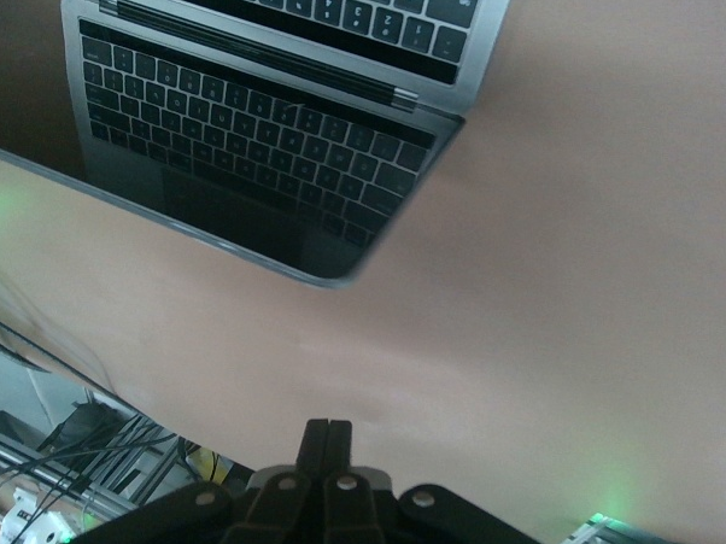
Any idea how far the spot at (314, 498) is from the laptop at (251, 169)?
The spot at (314, 498) and the laptop at (251, 169) sit about 291 millimetres from each other.
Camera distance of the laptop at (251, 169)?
The camera sees the laptop at (251, 169) at a depth of 362 millimetres.
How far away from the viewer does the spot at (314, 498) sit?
In this image, the depth of the spot at (314, 498) is roughly 117 millimetres.
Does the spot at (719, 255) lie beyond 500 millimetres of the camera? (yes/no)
no
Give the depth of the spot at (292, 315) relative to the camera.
The spot at (292, 315) is at a depth of 446 millimetres.
